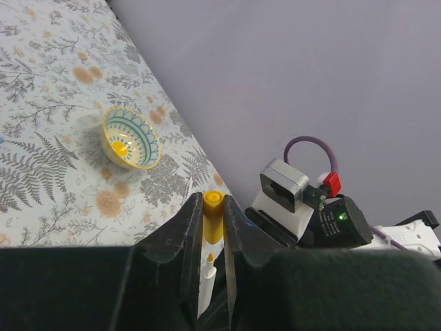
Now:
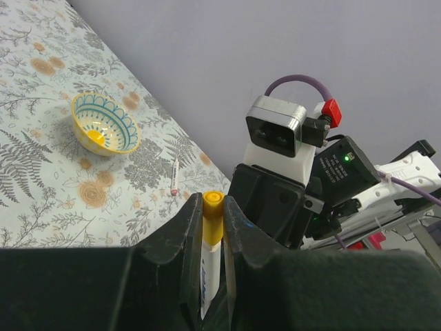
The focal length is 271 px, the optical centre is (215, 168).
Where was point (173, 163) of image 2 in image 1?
[187, 181]
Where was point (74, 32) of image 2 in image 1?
[116, 44]
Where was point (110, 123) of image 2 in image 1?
[135, 137]
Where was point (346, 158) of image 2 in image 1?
moved
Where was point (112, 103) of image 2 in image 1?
[140, 118]
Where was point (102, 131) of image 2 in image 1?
[126, 143]
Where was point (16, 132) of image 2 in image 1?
[49, 136]
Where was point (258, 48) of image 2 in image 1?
[286, 83]
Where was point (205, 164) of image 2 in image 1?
[218, 185]
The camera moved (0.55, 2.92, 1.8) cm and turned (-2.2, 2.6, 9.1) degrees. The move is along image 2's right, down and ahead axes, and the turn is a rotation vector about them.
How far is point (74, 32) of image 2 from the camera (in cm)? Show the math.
In image 1: (116, 44)
Lens distortion: small
With the camera's turn undone = (116, 44) rotated by (2.2, -2.6, -9.1) degrees = (80, 48)
Parallax in y = 48 - 32 = 16 px
Pixels from centre = 48 - 168 = -120 px
Depth = (focal length × move down - pixels from centre × move ahead) / parallax = (271 × 2.92 - (-120) × 1.8) / 16 = (791.32 - (-216)) / 16 = 1007.32 / 16 = 63.0 cm
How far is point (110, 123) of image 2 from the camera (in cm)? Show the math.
In image 1: (135, 137)
Lens distortion: small
With the camera's turn undone = (135, 137) rotated by (2.2, -2.6, -9.1) degrees = (116, 140)
Parallax in y = 140 - 123 = 17 px
Pixels from centre = 140 - 168 = -28 px
Depth = (focal length × move down - pixels from centre × move ahead) / parallax = (271 × 2.92 - (-28) × 1.8) / 17 = (791.32 - (-50.4)) / 17 = 841.72 / 17 = 49.5 cm
